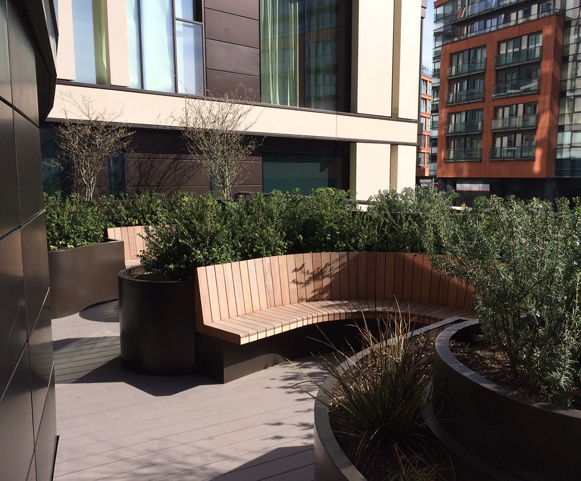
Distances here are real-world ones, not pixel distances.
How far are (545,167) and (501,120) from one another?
7.73 metres

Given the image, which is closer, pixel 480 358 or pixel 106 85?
pixel 480 358

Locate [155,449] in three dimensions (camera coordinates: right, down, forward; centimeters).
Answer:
(-111, 172, 414)

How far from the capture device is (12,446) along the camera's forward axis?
2.04 m

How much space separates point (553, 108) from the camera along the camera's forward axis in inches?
2105

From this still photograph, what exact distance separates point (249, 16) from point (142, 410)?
14.3m

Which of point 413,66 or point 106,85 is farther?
point 413,66

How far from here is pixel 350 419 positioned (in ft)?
10.4

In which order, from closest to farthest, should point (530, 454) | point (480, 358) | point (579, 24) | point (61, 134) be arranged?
point (530, 454) → point (480, 358) → point (61, 134) → point (579, 24)

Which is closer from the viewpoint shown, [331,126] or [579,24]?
[331,126]

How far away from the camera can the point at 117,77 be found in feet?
43.8

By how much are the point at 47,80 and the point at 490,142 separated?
2374 inches

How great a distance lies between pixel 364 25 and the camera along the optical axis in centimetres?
1895

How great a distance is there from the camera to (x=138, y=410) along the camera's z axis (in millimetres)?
4844

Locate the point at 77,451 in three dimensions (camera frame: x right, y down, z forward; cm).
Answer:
(-173, 171, 411)

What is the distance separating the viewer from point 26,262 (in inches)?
107

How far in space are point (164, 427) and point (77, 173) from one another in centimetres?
946

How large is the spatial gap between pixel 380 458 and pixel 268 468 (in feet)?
4.17

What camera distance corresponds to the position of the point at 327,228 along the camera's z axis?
24.2 feet

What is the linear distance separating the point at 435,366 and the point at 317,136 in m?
15.9

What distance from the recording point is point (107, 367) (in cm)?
599

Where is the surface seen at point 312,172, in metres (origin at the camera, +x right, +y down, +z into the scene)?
(0.83, -2.57, 19.00)

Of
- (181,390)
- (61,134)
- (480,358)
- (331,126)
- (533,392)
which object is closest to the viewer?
(533,392)
